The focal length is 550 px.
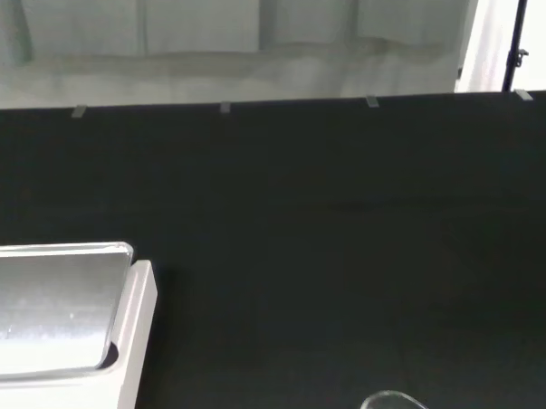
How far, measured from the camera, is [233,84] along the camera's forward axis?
1.255m

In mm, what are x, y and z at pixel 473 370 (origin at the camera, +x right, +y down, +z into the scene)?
(190, 159, 531)

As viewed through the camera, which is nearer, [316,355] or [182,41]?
[316,355]

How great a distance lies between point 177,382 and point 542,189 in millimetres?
563

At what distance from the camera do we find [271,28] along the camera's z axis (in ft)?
3.899

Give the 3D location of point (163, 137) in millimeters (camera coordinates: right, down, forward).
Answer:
(-181, -112, 916)

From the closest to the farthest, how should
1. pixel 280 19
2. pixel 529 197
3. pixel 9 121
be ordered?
pixel 529 197 < pixel 9 121 < pixel 280 19

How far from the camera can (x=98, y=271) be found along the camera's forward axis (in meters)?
0.546

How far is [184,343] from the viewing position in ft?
1.841

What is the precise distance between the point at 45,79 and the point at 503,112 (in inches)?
36.34

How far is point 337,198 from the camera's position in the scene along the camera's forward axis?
2.510ft

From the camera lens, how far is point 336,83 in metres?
1.279

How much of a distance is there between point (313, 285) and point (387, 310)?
0.086 meters

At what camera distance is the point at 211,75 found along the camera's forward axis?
4.054 ft

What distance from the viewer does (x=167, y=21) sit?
115.3 centimetres

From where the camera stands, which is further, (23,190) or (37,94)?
(37,94)

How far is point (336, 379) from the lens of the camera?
52.3 cm

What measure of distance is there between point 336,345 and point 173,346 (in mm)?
164

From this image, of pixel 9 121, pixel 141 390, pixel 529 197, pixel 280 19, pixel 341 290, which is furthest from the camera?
pixel 280 19

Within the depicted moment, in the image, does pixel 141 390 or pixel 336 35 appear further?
pixel 336 35

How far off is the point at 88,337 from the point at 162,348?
97mm

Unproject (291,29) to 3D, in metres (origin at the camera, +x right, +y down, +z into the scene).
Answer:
(0.039, -0.376, 1.195)

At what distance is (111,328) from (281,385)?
164 mm
